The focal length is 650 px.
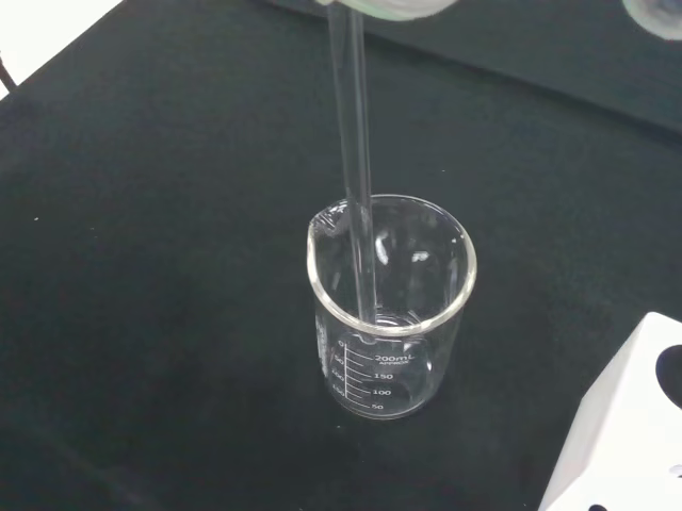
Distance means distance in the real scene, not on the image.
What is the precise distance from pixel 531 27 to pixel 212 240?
302 mm

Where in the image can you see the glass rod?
(357, 171)

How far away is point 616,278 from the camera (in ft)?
1.219

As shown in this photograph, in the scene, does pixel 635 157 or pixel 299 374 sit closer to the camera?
pixel 299 374

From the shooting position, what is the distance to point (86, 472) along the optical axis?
30.9cm

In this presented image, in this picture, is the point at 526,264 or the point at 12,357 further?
the point at 526,264

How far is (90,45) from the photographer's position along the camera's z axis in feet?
1.616

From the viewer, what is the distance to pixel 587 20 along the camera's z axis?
0.510 metres

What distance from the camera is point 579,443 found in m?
0.272

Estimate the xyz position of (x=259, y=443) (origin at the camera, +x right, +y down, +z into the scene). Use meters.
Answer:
(-0.041, 0.091, 0.317)

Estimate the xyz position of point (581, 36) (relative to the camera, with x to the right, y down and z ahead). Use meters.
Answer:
(0.180, -0.167, 0.498)

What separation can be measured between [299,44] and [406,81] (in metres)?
0.089

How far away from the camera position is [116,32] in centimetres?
50.2

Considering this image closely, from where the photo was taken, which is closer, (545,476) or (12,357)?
(545,476)

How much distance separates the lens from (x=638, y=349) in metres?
0.251

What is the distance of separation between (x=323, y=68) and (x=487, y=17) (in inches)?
5.54

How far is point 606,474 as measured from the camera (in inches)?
8.84

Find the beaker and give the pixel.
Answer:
[389,309]

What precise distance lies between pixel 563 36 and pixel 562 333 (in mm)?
260
